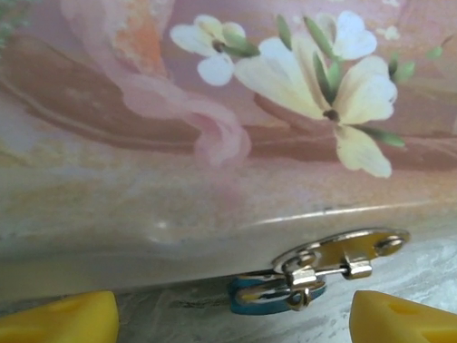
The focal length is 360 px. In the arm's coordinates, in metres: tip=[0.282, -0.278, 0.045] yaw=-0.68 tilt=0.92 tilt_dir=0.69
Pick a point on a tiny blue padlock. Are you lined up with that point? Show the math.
Tiny blue padlock: pixel (253, 296)
Spot straight below the gripper: (212, 318)
Gap right in the picture ≈ 0.008 m
Gap up in the picture ≈ 0.006 m
Picture right, in the arm's axes = (cos(yaw), sin(yaw)) = (cos(-0.68), sin(-0.68)) = (0.778, -0.629)
Picture up, in the arm's axes = (-sin(yaw), cos(yaw)) = (0.629, 0.778)
Move = gap right * picture right + gap up * picture up = 0.008 * (0.778, -0.629) + 0.006 * (0.629, 0.778) = (0.010, 0.000) m
Goal = tip + move = (0.282, -0.278) + (0.010, 0.000) = (0.292, -0.278) m
Distance to move = sqrt(0.010^2 + 0.000^2) = 0.010 m
Lined up (within 0.02 m)? 0.010 < 0.02, so yes
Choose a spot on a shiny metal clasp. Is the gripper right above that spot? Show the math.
Shiny metal clasp: pixel (342, 254)
Spot straight below the gripper: (212, 318)
Gap right in the picture ≈ 0.022 m
Gap up in the picture ≈ 0.011 m
Picture right, in the arm's axes = (cos(yaw), sin(yaw)) = (cos(-0.68), sin(-0.68)) = (0.778, -0.629)
Picture up, in the arm's axes = (-sin(yaw), cos(yaw)) = (0.629, 0.778)
Move = gap right * picture right + gap up * picture up = 0.022 * (0.778, -0.629) + 0.011 * (0.629, 0.778) = (0.024, -0.005) m
Goal = tip + move = (0.282, -0.278) + (0.024, -0.005) = (0.306, -0.283) m
Distance to move = sqrt(0.024^2 + (-0.005)^2) = 0.025 m
Lined up (within 0.02 m)? 0.025 >= 0.02, so no
